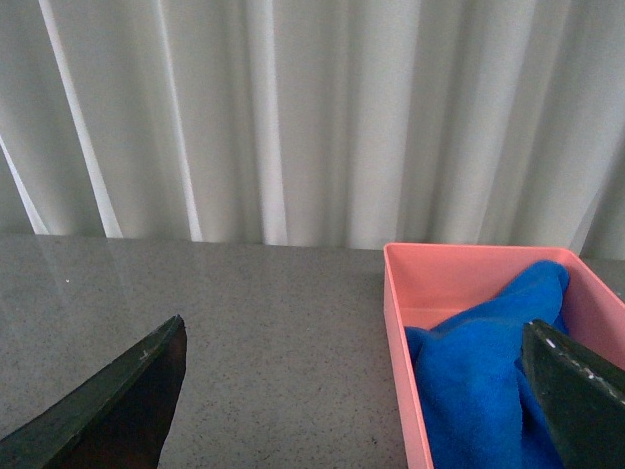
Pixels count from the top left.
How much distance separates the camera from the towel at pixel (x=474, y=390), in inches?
13.6 inches
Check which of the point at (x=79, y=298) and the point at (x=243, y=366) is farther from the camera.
The point at (x=79, y=298)
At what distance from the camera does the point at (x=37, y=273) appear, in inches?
26.3 inches
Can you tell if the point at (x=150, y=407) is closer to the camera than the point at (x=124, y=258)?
Yes
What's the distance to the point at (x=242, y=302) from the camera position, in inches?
23.6 inches
